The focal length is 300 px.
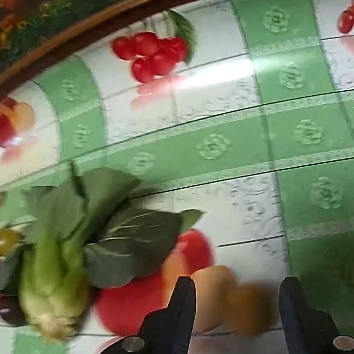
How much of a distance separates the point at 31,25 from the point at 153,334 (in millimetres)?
1164

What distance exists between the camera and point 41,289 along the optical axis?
0.15 m

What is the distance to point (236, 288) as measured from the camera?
0.14 meters

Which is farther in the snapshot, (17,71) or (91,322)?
(17,71)

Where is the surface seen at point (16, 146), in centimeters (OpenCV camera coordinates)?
(-19.0, -4.0, 32.0)

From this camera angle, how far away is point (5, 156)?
330 millimetres

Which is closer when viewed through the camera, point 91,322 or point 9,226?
point 91,322

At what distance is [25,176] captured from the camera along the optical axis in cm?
30.6

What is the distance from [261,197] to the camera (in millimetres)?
173

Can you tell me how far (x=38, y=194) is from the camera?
20.0 cm

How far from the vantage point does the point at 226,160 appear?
203mm

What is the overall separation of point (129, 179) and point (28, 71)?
1.01m

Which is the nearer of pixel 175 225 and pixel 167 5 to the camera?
pixel 175 225

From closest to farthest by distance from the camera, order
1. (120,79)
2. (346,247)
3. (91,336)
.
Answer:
1. (346,247)
2. (91,336)
3. (120,79)

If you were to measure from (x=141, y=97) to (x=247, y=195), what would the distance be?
0.449 feet

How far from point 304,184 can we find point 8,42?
1.18 m

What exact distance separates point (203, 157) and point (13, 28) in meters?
1.09

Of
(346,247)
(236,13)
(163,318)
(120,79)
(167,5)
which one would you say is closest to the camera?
(163,318)

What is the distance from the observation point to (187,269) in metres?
0.16

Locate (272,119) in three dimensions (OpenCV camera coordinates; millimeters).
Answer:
(68, -43, 208)

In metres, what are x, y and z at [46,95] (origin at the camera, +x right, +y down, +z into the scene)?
(-0.135, -0.084, 0.281)

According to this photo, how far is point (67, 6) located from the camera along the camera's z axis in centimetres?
89.9

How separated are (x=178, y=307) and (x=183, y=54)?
200 millimetres
